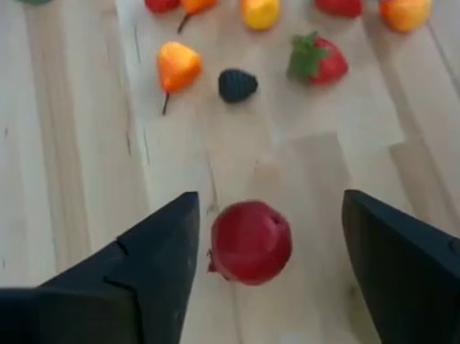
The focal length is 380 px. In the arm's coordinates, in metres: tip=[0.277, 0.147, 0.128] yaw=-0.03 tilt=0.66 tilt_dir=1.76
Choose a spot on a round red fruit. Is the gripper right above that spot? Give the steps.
Round red fruit: pixel (251, 243)
Where the gripper would land: (296, 235)
Error right in the image: about -0.023 m
Error up in the image: about -0.007 m
Image right, in the arm's axes = (cos(yaw), sin(yaw)) = (cos(-0.03), sin(-0.03)) = (1.000, -0.030)
Image up, in the arm's axes = (-sin(yaw), cos(yaw)) = (0.030, 1.000)
Move = error right * image right + error up * image up = -0.023 * (1.000, -0.030) + (-0.007) * (0.030, 1.000) = (-0.023, -0.006) m
Target = tip + move = (0.277, 0.147) + (-0.023, -0.006) = (0.254, 0.141) m
Length of the move = sqrt((-0.023)^2 + (-0.006)^2) = 0.024 m
Lined up (within 0.02 m)? 0.024 >= 0.02, so no
